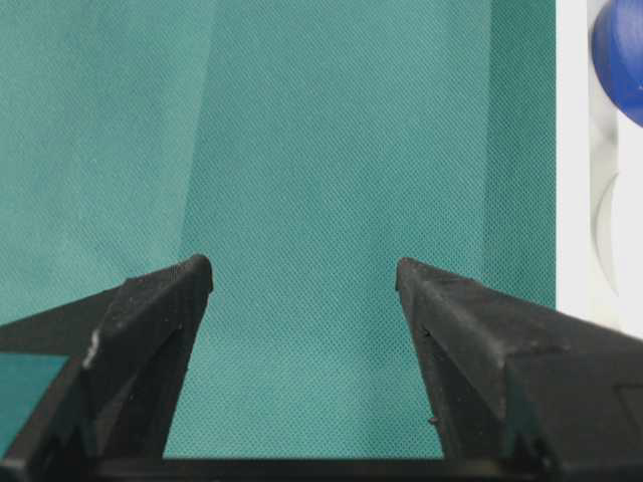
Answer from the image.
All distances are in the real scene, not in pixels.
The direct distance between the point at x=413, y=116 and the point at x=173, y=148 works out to 9 cm.
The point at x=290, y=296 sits 24 cm from the camera.
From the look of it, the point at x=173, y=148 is 25 cm from the camera.
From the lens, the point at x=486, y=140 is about 26 cm away.
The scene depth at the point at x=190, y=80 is 26 cm.
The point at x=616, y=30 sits 25 cm from the camera.
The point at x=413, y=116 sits 26 cm from the camera.
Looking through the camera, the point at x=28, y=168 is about 25 cm away.
